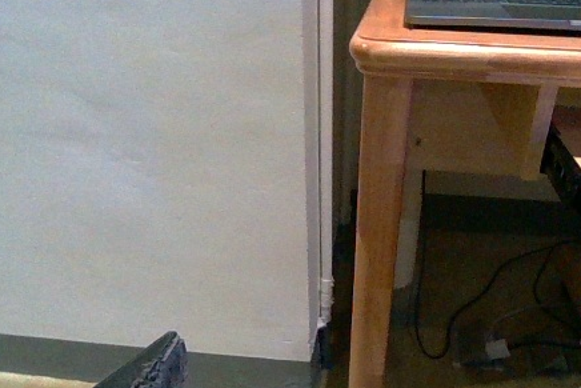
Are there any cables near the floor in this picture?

Yes, there are.

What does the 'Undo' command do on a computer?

Reverses your last action

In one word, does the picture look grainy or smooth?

Grainy

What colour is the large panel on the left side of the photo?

The large panel is white.

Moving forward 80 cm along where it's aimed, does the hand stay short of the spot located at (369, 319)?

no

